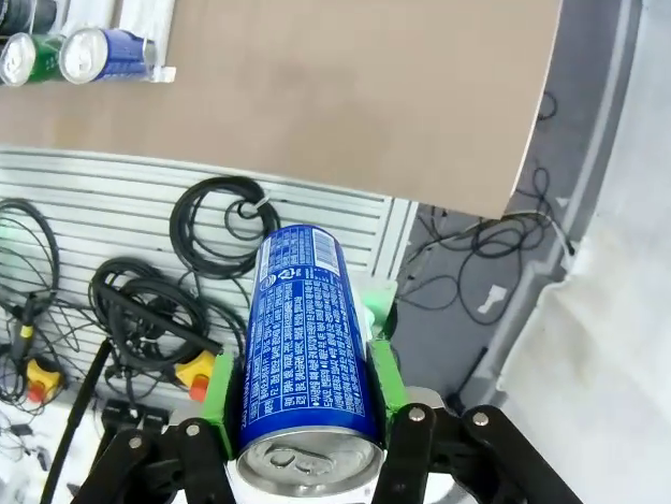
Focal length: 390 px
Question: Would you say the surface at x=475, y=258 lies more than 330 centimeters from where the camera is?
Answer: no

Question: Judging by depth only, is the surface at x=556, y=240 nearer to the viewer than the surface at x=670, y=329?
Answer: no

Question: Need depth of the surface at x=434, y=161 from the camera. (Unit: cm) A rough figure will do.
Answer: approximately 47 centimeters

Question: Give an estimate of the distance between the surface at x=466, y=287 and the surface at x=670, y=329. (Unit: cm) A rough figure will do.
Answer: approximately 89 centimeters

